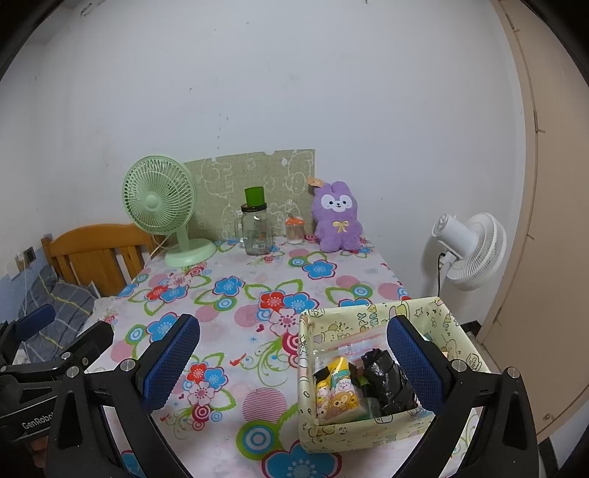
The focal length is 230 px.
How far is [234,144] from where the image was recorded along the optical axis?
0.633 metres

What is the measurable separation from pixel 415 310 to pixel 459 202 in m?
0.727

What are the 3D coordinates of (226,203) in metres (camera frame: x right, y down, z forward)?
(-0.217, -0.161, 0.712)

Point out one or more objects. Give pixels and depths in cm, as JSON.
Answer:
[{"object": "jar", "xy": [257, 229], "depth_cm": 60.4}, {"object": "table", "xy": [239, 309], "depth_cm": 42.5}]

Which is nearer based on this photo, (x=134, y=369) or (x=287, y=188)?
(x=134, y=369)

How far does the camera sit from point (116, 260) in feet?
2.536

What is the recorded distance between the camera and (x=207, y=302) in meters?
0.448

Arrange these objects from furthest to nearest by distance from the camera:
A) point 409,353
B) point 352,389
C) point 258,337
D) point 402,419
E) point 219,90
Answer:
point 219,90, point 258,337, point 352,389, point 402,419, point 409,353

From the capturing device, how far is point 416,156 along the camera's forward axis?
2.113 feet

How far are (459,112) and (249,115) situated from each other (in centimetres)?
77.1

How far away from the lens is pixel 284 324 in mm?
382

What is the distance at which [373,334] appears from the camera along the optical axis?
10.79 inches

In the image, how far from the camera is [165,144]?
24.08 inches

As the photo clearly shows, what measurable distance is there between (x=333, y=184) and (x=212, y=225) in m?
0.422

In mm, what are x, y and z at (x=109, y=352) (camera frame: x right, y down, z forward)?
(-349, 191, 294)

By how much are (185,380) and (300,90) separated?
2.507ft

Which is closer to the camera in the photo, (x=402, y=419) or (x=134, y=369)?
(x=134, y=369)

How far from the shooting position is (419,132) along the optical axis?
0.607 metres
